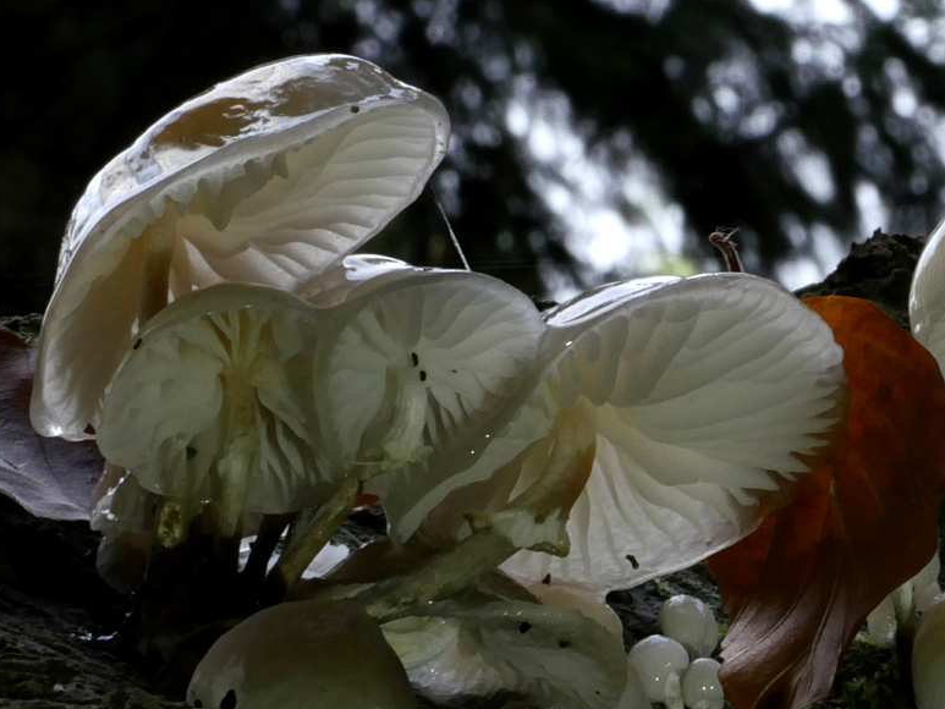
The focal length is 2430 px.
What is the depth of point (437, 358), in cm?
28.2
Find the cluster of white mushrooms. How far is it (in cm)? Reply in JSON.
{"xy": [687, 441], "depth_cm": 31.1}
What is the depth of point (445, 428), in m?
0.294
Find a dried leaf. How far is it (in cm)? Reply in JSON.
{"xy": [841, 525], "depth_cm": 32.7}
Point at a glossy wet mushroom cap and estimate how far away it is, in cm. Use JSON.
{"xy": [229, 209], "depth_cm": 29.5}
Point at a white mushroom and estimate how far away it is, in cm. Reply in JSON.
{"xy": [649, 429], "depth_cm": 30.9}
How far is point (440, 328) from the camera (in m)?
0.277
